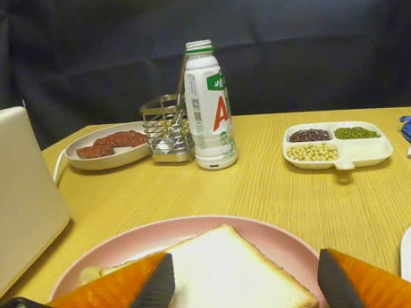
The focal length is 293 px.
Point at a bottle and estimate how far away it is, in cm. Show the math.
Location: (208, 108)
Endpoints: (186, 109), (229, 102)
Apparent size = √((229 − 186)² + (109 − 102)²) = 44 px
True size ≈ 6.3 cm
Depth = focal length × true size / apparent size = 293 × 6.3 / 44 = 42.0 cm
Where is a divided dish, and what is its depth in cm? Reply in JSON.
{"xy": [338, 146], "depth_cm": 43.1}
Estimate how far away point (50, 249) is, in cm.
25.7
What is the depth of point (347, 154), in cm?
39.8
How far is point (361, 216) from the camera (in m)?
0.286
